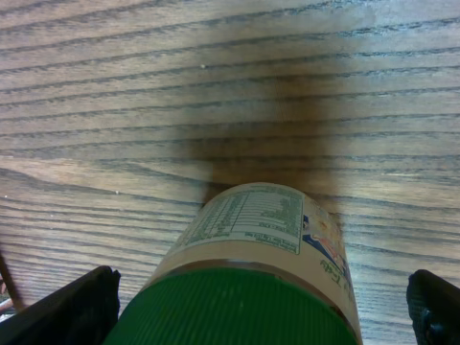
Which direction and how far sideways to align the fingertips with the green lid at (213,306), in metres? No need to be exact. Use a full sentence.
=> The horizontal offset in the image from the tool tip to the green lid at (213,306) is 0.01 metres to the left.
